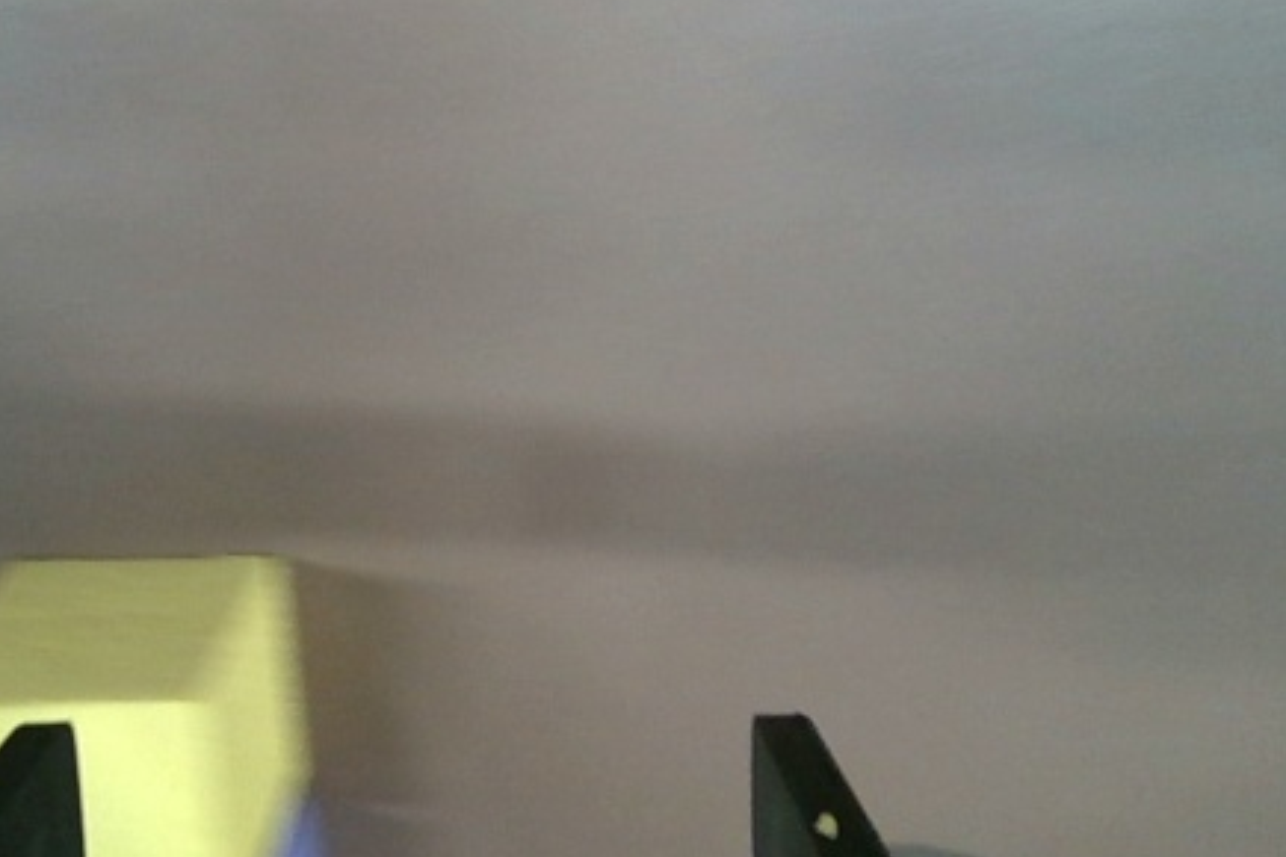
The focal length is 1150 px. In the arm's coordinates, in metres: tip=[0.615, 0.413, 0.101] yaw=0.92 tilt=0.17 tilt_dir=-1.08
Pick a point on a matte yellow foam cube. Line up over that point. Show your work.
Matte yellow foam cube: at (164, 654)
Where the gripper would land: (474, 462)
Offset right in the picture ~ -0.059 m
Offset up in the picture ~ -0.023 m
Picture right, in the arm's axes = (cos(yaw), sin(yaw)) = (cos(0.92), sin(0.92)) = (0.606, 0.796)
Picture up, in the arm's axes = (-sin(yaw), cos(yaw)) = (-0.796, 0.606)
Move = offset right * picture right + offset up * picture up = -0.059 * (0.606, 0.796) + (-0.023) * (-0.796, 0.606) = (-0.017, -0.061) m
Target = tip + move = (0.615, 0.413) + (-0.017, -0.061) = (0.598, 0.352) m
Distance to move = sqrt((-0.017)**2 + (-0.061)**2) = 0.063 m
Lined up before the move (within 0.02 m)? 0.063 >= 0.02, so no
